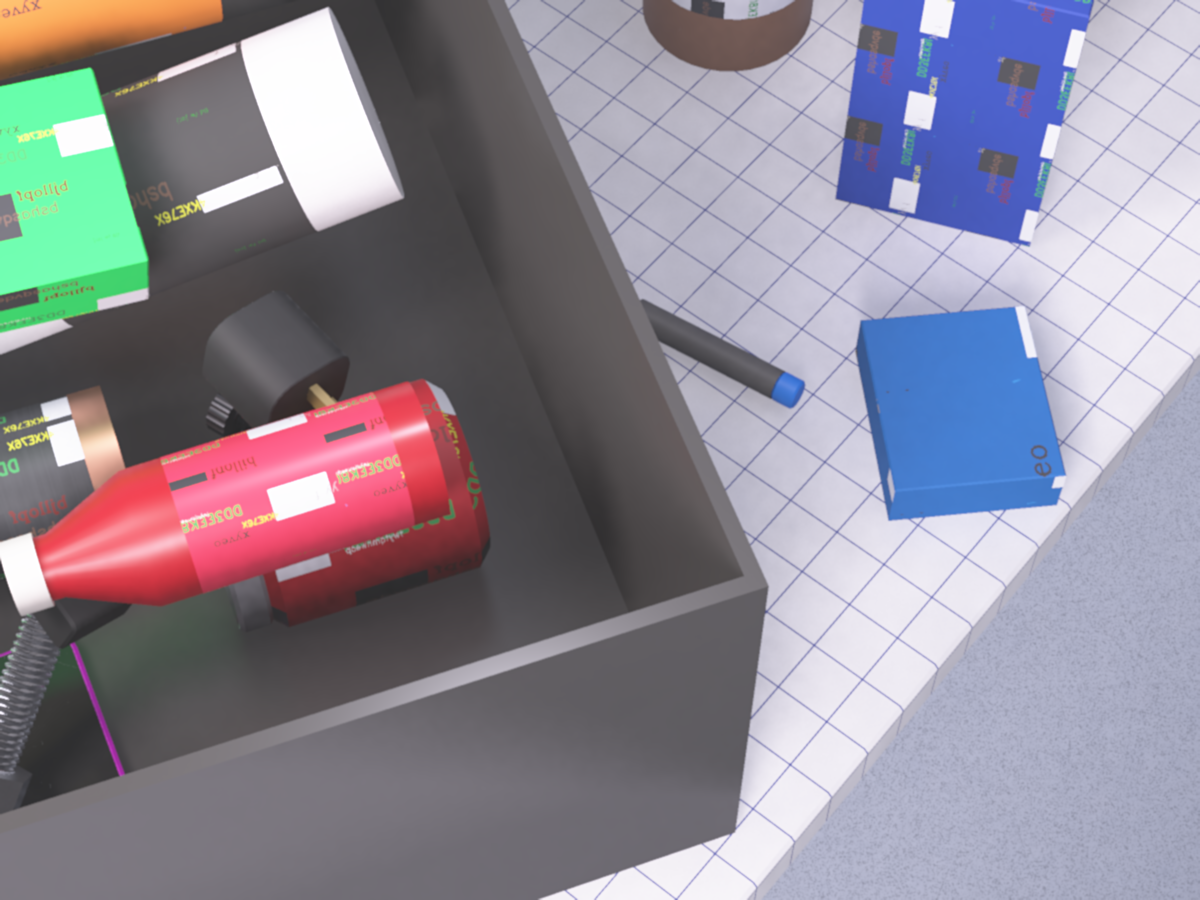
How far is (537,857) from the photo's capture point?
100.0cm

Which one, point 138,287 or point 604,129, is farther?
point 604,129

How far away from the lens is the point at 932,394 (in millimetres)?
1137

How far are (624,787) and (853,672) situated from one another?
16.3cm

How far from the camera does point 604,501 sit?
1.083 metres

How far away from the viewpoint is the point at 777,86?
126.5 cm

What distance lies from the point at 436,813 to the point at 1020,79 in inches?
17.04

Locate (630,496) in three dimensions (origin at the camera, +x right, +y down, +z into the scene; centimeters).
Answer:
(1.2, 1.9, 102.3)

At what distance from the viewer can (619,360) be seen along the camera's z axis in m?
0.964

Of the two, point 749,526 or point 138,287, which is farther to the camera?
point 749,526

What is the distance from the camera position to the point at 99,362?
117.2 cm

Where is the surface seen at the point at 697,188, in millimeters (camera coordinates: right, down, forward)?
(48, -129, 1232)

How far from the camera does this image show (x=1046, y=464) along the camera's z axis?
111.8cm

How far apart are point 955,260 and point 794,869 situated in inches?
28.42

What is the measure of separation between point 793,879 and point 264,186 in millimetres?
912

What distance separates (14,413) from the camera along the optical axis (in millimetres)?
1085

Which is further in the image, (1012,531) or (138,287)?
(1012,531)
